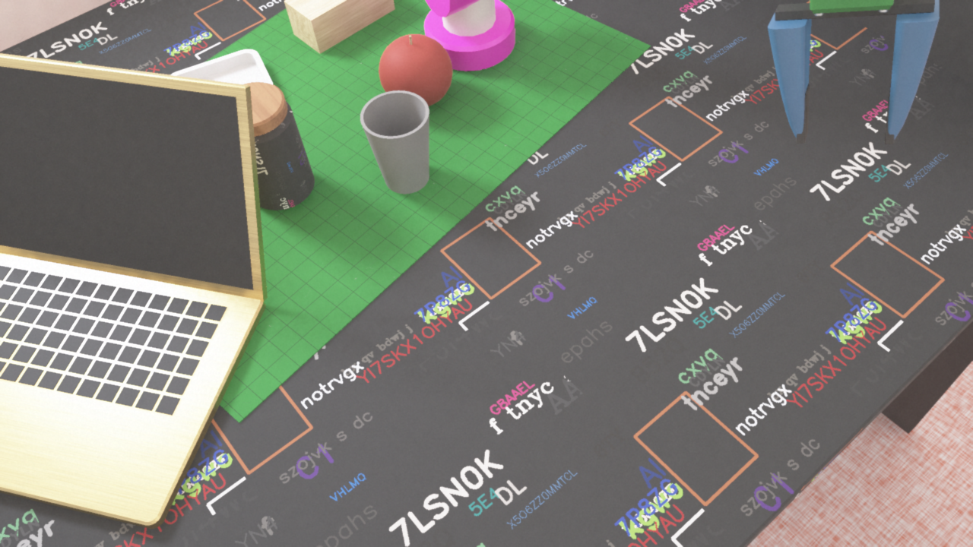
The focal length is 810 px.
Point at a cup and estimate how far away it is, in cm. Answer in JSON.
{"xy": [403, 150], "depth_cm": 76.2}
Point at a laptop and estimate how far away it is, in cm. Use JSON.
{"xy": [120, 278], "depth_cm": 76.3}
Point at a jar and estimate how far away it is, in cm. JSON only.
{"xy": [278, 150], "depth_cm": 75.2}
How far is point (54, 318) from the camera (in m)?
0.74
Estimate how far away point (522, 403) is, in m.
0.68
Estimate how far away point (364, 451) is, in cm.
66.0
